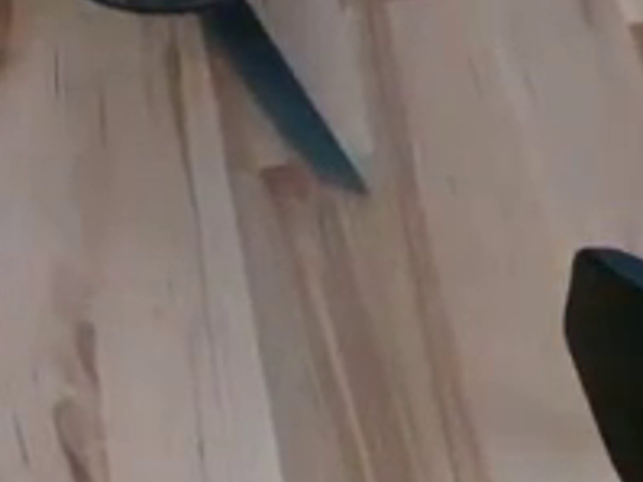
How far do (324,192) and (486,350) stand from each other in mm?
61

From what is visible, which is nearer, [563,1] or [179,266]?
[179,266]

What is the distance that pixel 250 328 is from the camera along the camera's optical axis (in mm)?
292

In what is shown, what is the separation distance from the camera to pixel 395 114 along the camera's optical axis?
31.8 cm

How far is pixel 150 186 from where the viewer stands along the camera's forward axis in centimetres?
29.9

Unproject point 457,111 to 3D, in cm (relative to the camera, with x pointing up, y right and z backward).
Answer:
(3.9, 3.9, -32.1)

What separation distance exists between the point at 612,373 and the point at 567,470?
0.20 metres

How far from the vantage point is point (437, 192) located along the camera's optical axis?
31.2cm

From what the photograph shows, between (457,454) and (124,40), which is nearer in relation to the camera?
(457,454)

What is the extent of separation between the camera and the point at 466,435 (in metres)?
0.29

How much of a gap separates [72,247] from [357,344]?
83mm

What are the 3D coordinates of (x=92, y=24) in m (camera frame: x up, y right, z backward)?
(0.067, -0.071, -0.313)

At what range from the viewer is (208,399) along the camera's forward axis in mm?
284

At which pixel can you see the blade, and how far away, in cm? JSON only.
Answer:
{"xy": [266, 85], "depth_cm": 31.3}

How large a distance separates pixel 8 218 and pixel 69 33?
62 mm

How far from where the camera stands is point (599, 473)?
29.4 cm

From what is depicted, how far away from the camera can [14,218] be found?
0.29 metres

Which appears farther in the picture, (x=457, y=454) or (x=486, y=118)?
(x=486, y=118)
